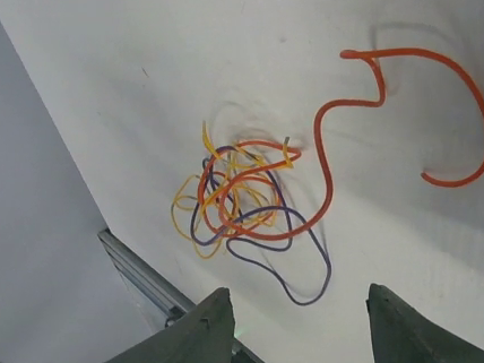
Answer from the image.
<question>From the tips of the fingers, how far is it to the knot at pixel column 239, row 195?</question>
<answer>12.9 cm</answer>
